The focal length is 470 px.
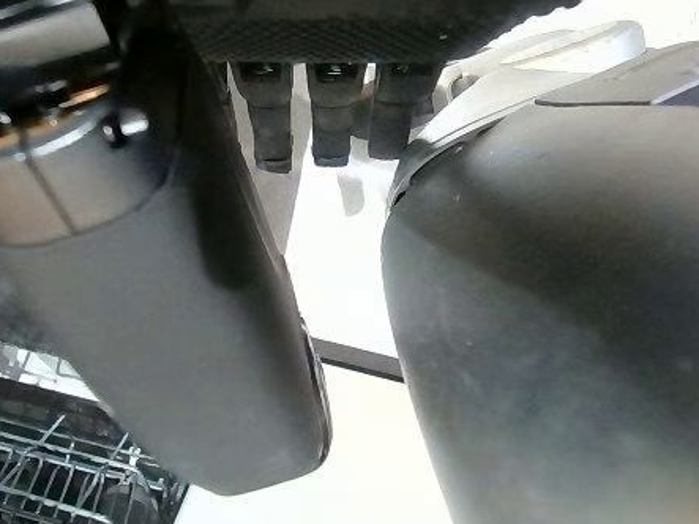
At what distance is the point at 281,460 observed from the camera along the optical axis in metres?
0.091

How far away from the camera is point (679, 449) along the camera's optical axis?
35 mm

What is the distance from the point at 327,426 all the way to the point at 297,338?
0.034 meters

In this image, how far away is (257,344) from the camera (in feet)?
0.228

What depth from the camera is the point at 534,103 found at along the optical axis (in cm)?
10.6

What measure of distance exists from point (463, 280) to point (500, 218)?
16mm

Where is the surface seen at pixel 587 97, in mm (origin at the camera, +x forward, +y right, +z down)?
(91, 42, -30)

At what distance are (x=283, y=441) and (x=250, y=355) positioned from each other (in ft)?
0.084

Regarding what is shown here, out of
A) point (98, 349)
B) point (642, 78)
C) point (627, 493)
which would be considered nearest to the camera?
point (627, 493)

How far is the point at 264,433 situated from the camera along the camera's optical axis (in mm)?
83

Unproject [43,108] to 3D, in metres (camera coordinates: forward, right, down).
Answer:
(0.043, -0.029, -0.015)

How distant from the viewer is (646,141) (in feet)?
0.226

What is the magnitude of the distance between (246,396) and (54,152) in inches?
1.86

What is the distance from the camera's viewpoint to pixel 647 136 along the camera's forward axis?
69 millimetres

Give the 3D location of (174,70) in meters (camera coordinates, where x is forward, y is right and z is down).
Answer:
(0.050, -0.019, -0.021)

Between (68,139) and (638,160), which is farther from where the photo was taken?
(638,160)

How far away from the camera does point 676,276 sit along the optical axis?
0.044 meters

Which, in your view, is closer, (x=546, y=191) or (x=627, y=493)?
(x=627, y=493)

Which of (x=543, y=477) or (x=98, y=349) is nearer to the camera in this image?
(x=543, y=477)

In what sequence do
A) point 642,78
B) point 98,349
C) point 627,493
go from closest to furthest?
point 627,493 < point 98,349 < point 642,78

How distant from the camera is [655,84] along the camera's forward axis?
0.084m

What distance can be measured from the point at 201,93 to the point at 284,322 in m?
0.035

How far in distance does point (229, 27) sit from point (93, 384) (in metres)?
0.054
